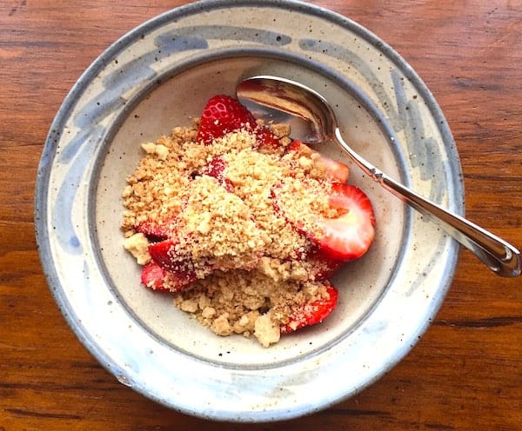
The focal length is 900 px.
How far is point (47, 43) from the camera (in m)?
0.485
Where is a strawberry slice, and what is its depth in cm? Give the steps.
Position in the image: (337, 228)
Opposite edges: (271, 196), (373, 236)
Size in pixels = sqrt((373 - 271)**2 + (236 - 196)**2) = 110 px
Real size ~ 5.4 cm
Distance = focal length * real size / size in pixels = 900 * 5.4 / 110 = 44.2 cm
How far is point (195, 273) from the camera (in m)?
0.445
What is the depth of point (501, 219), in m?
0.483
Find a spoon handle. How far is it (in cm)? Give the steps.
Position in the image: (448, 222)
Opposite edges: (335, 136), (519, 270)
Size in pixels = sqrt((519 - 335)**2 + (270 - 136)**2) = 228 px
Real size ~ 11.0 cm
Distance = focal length * real size / size in pixels = 900 * 11.0 / 228 = 43.4 cm
